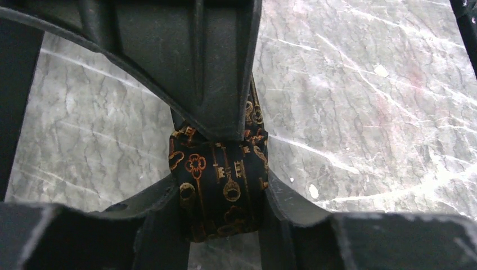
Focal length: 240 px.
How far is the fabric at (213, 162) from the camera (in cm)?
11.3
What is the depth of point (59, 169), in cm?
15.1
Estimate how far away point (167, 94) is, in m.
0.099
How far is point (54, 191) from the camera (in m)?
0.147
